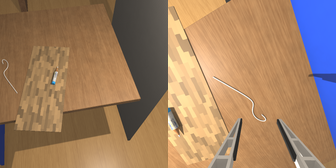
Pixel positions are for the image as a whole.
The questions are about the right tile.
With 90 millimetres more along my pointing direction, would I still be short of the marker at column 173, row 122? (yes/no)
Yes

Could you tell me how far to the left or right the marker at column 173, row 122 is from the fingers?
275 millimetres to the left

